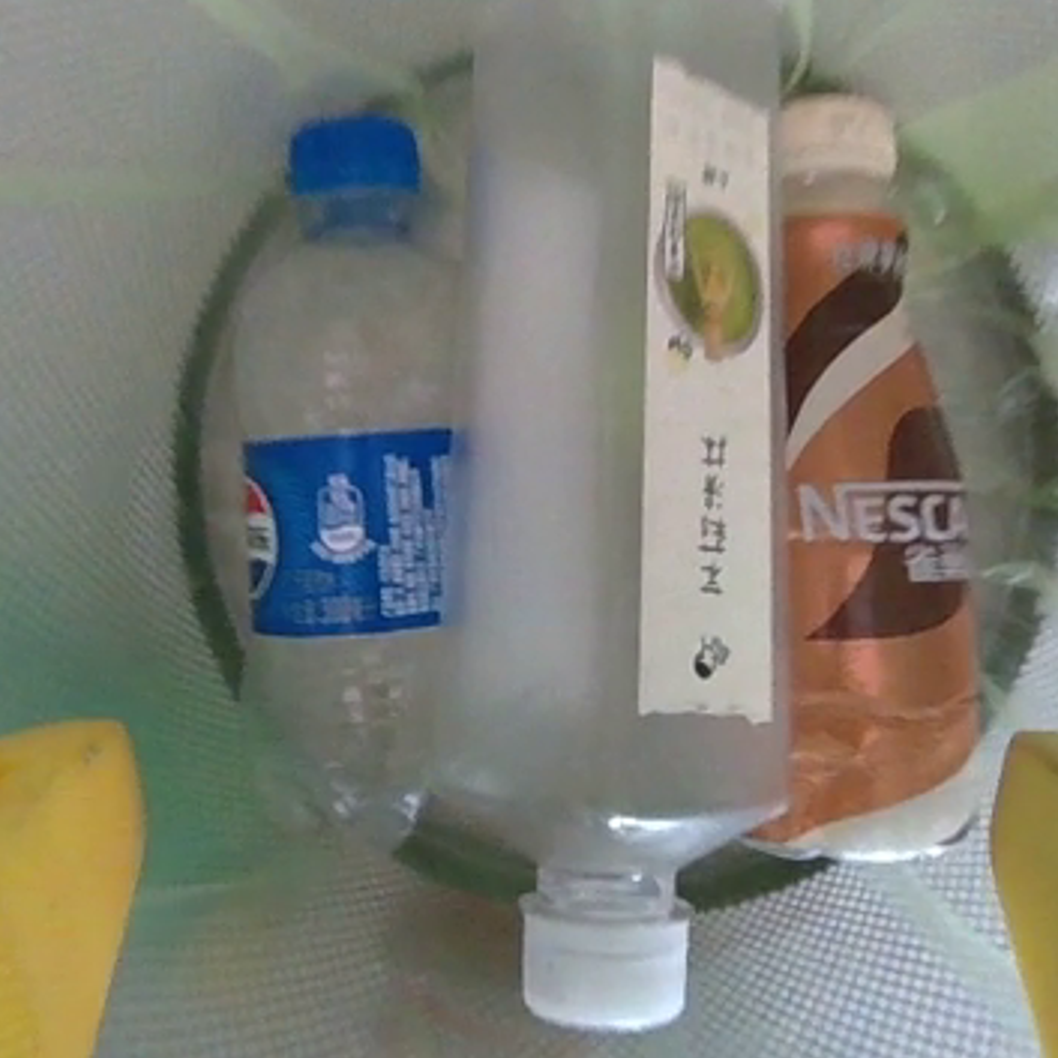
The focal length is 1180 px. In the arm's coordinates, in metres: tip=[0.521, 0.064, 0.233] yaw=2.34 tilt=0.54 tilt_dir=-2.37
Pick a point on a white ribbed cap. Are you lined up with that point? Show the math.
White ribbed cap: at (837, 130)
Spot straight below the gripper: (569, 597)
Error right in the image ~ 0.061 m
Error up in the image ~ 0.100 m
Image right, in the arm's axes = (cos(yaw), sin(yaw)) = (cos(2.34), sin(2.34)) = (-0.696, 0.718)
Image up, in the arm's axes = (-sin(yaw), cos(yaw)) = (-0.718, -0.696)
Move = error right * image right + error up * image up = 0.061 * (-0.696, 0.718) + 0.100 * (-0.718, -0.696) = (-0.114, -0.026) m
New position = tip + move = (0.521, 0.064) + (-0.114, -0.026) = (0.407, 0.038) m
Length of the move = sqrt((-0.114)**2 + (-0.026)**2) = 0.117 m
Lined up (within 0.02 m)? 0.117 >= 0.02, so no
